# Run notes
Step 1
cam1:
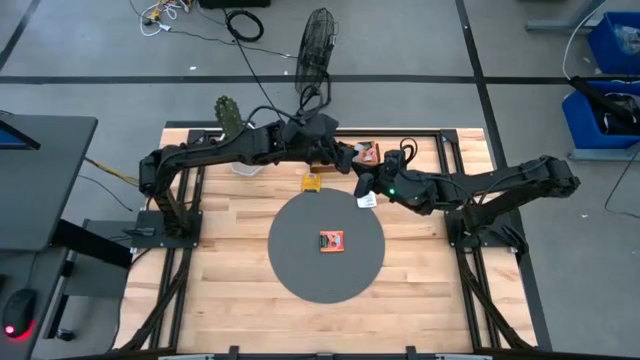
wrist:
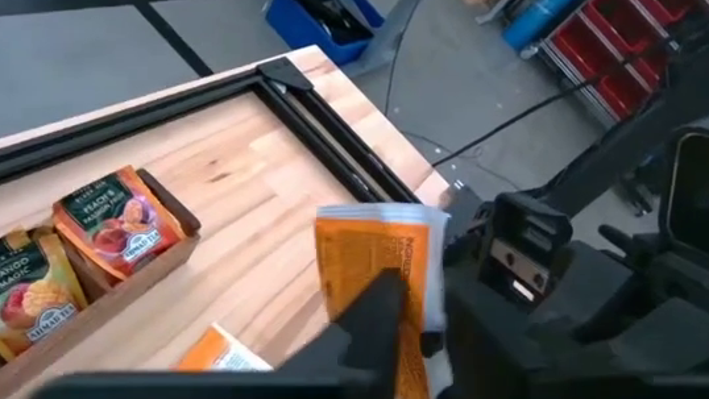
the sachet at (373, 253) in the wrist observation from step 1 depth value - 10.8 centimeters
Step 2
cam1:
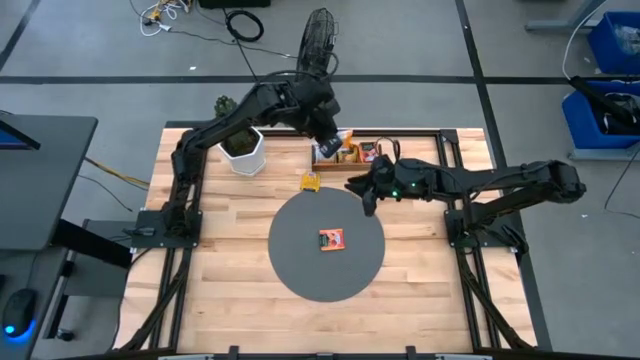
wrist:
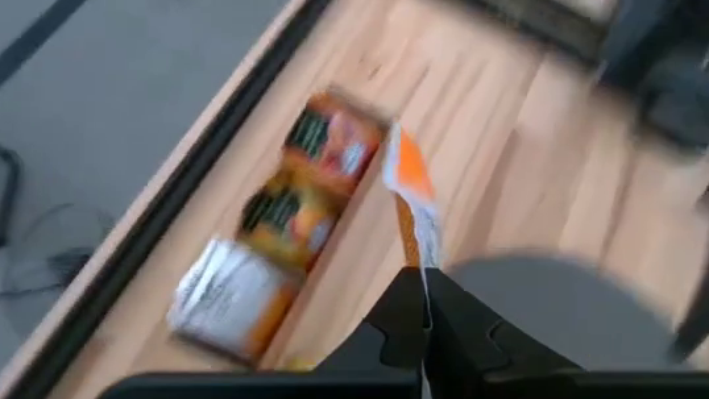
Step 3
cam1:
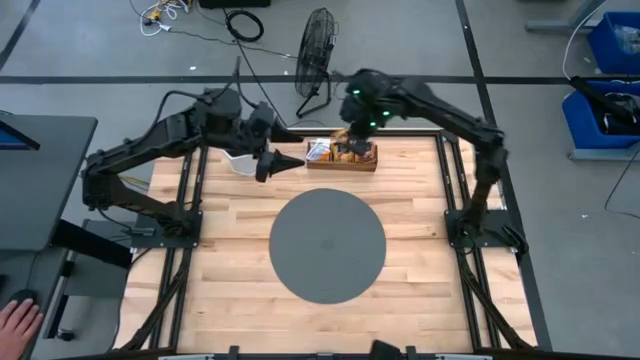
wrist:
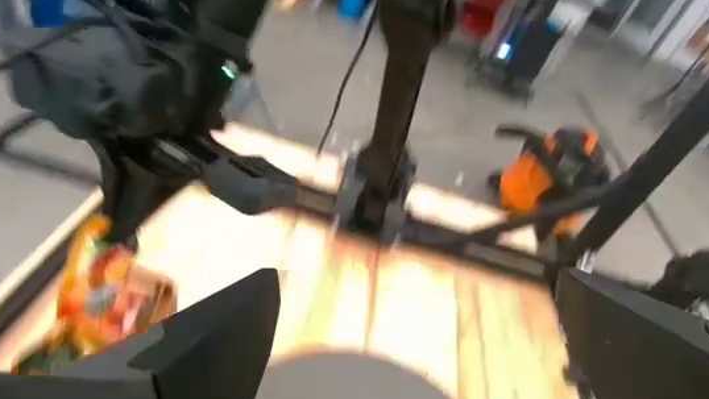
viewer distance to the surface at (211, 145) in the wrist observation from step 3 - 25.6 centimeters
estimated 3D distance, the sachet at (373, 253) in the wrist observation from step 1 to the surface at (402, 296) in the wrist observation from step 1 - 1.5 centimeters
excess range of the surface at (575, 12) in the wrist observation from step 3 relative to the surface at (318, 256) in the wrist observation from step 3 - 288.8 centimeters
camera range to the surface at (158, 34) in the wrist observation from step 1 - 172.4 centimeters
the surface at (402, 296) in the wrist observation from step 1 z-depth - 9.7 centimeters
